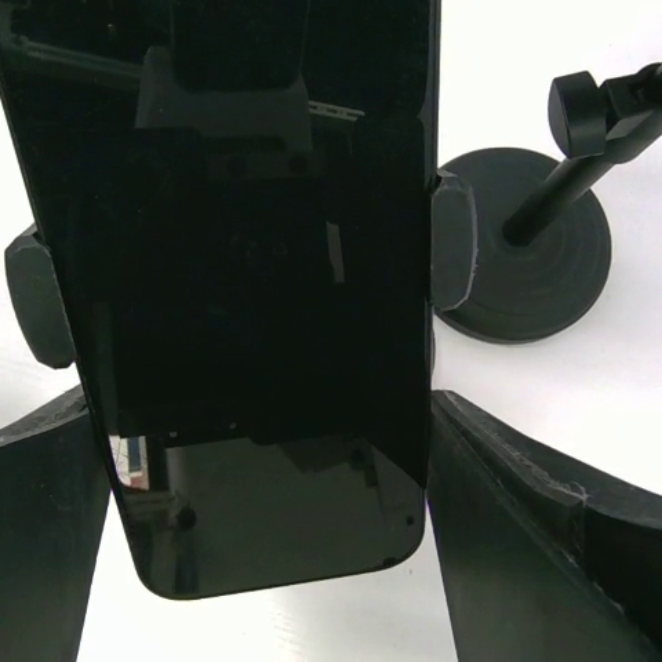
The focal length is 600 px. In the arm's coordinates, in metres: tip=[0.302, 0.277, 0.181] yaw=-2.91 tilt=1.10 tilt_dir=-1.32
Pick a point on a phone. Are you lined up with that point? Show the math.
Phone: at (237, 248)
Where the gripper would land if lowered vertically: (269, 401)
Offset right in the image ≈ -0.004 m
Offset up in the image ≈ 0.023 m
Image right, in the arm's axes = (cos(yaw), sin(yaw)) = (cos(-2.91), sin(-2.91)) = (-0.973, -0.230)
Image up, in the arm's axes = (-sin(yaw), cos(yaw)) = (0.230, -0.973)
Move = offset right * image right + offset up * image up = -0.004 * (-0.973, -0.230) + 0.023 * (0.230, -0.973) = (0.009, -0.021) m
Target = tip + move = (0.302, 0.277) + (0.009, -0.021) = (0.311, 0.256) m
Length of the move = sqrt(0.009^2 + (-0.021)^2) = 0.023 m
Lined up (within 0.02 m)? 0.023 >= 0.02, so no
